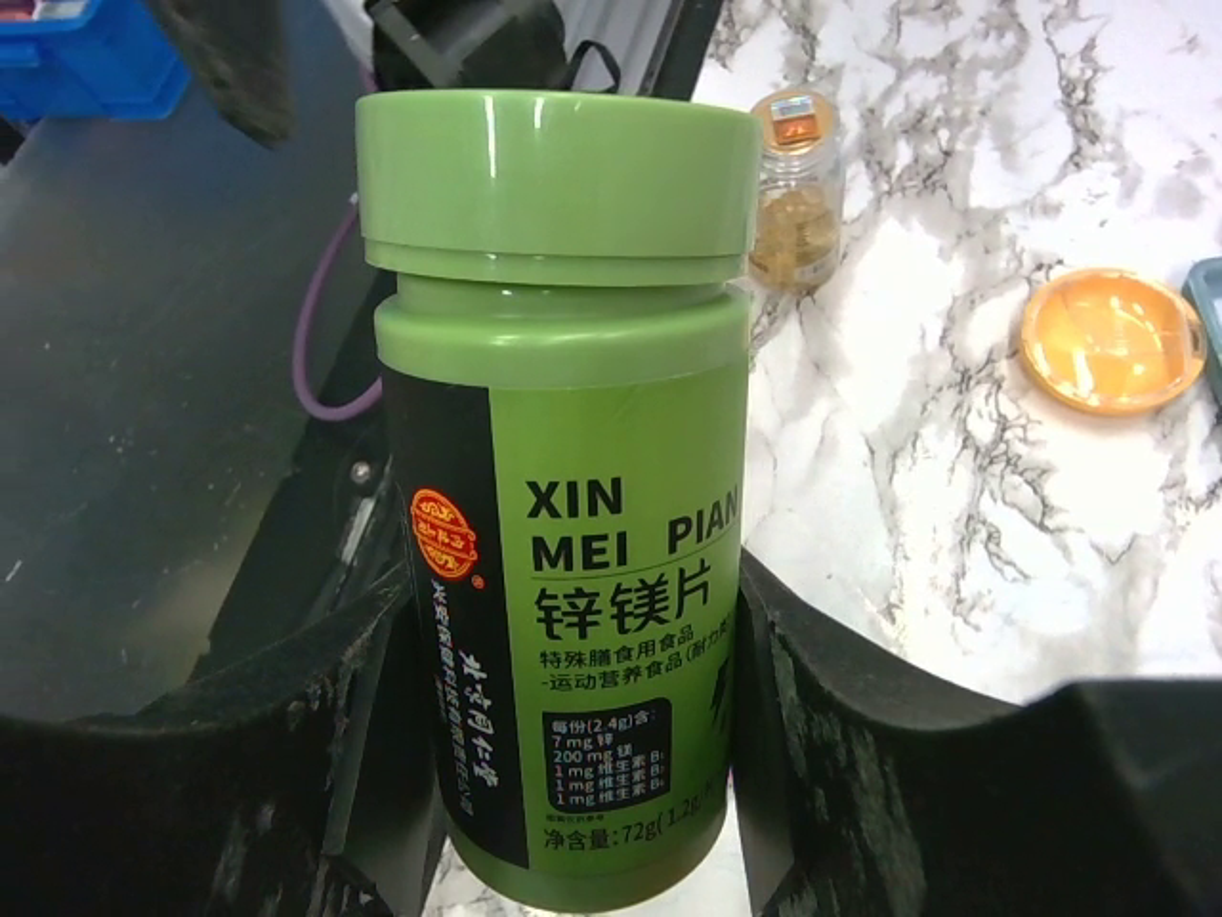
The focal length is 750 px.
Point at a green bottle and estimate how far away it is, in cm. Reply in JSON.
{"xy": [562, 234], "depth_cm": 7.4}
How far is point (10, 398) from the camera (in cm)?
49.0
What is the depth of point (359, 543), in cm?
39.2
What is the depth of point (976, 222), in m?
0.398
